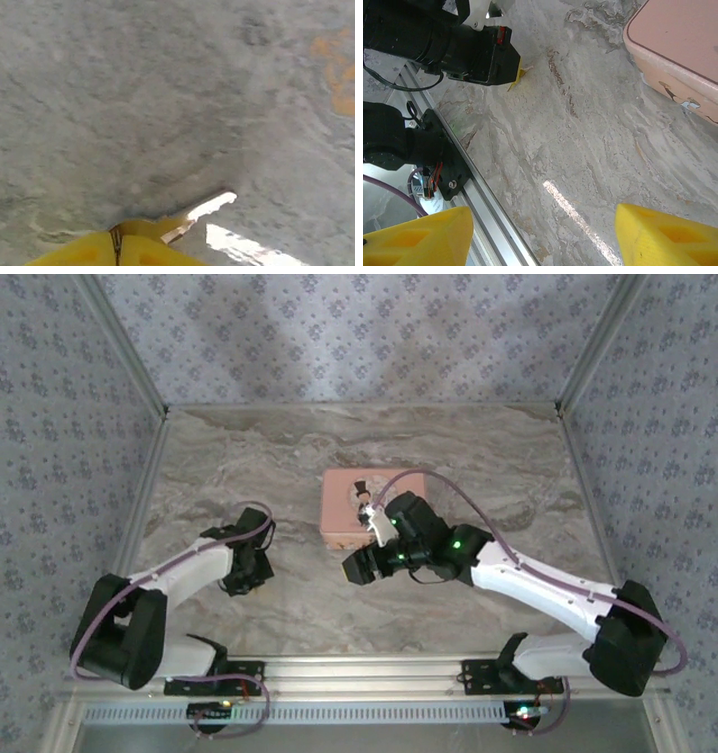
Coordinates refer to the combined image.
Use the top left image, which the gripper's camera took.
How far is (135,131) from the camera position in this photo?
0.09 metres

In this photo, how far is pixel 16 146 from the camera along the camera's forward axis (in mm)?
87

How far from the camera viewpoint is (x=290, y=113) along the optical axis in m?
0.09

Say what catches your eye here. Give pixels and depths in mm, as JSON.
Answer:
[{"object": "key", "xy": [198, 214], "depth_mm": 98}]

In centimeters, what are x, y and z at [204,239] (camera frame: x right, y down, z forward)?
(0.5, 2.3, 10.0)

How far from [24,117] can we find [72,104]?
10mm

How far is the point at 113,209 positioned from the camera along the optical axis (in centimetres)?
9.5

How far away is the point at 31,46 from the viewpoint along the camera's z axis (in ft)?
0.26

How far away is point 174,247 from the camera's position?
0.328 feet

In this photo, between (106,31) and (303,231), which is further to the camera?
(303,231)

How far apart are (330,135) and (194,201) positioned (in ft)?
0.10

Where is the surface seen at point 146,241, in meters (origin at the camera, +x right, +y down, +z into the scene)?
(-0.006, 0.021, 0.089)

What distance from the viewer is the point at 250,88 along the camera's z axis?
0.09 m

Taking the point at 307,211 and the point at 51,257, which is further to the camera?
the point at 307,211

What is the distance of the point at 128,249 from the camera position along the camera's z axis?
0.08 metres

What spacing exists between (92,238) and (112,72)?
0.03 metres

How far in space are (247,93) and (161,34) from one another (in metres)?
0.02
